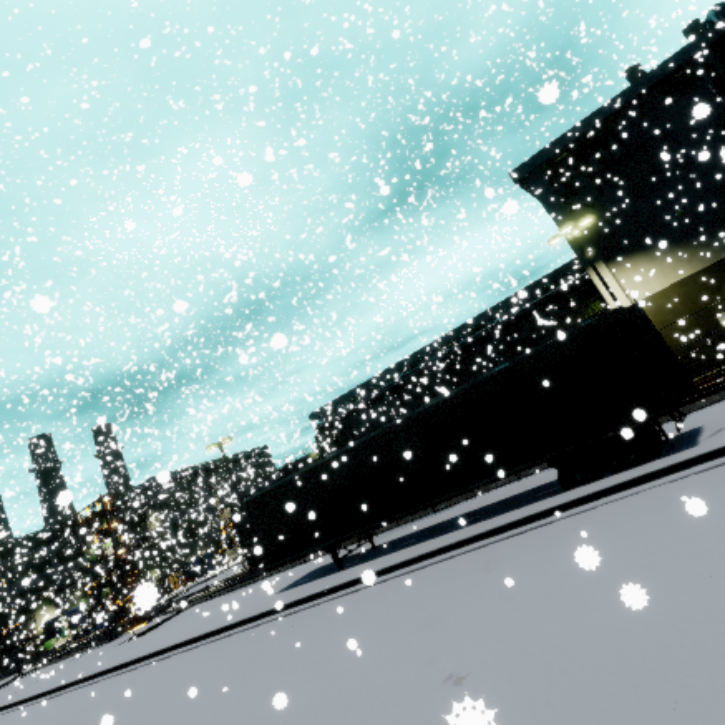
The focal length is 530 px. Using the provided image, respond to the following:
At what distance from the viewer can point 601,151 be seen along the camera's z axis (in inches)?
1258

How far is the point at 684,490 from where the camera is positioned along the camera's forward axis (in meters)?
11.2

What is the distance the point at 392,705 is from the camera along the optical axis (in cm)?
740

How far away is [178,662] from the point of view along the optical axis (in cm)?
1774

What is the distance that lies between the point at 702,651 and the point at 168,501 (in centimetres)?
7899

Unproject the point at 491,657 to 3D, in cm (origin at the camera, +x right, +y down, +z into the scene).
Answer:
(163, 377, 748)

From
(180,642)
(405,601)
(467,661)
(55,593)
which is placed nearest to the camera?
(467,661)

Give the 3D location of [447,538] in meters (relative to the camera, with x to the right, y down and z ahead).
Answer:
(2.34, 4.95, 16.14)

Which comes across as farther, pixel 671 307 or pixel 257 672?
pixel 671 307

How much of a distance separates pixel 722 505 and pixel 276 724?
7845 mm

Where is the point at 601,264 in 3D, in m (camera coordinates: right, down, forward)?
(13.88, -5.96, 32.08)

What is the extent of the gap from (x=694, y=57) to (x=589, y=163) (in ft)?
22.8

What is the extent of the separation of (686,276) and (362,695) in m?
30.1

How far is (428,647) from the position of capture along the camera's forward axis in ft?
29.2

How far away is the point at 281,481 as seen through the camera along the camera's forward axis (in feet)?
67.2

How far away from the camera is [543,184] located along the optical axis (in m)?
33.3

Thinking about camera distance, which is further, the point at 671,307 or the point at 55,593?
the point at 55,593

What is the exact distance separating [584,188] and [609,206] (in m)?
1.82

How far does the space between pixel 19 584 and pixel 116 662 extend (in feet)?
207

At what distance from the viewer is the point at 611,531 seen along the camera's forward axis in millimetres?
10637

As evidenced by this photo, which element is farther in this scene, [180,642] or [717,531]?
[180,642]

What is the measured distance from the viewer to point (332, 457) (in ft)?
62.4

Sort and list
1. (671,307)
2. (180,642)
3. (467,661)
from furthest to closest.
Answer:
(671,307)
(180,642)
(467,661)
